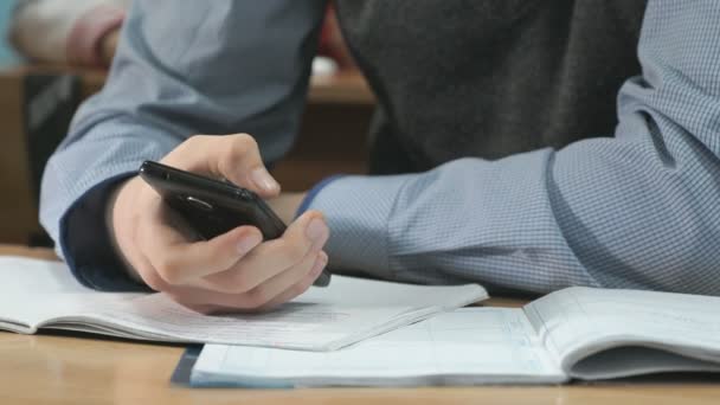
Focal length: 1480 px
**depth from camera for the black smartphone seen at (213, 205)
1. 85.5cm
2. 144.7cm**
1

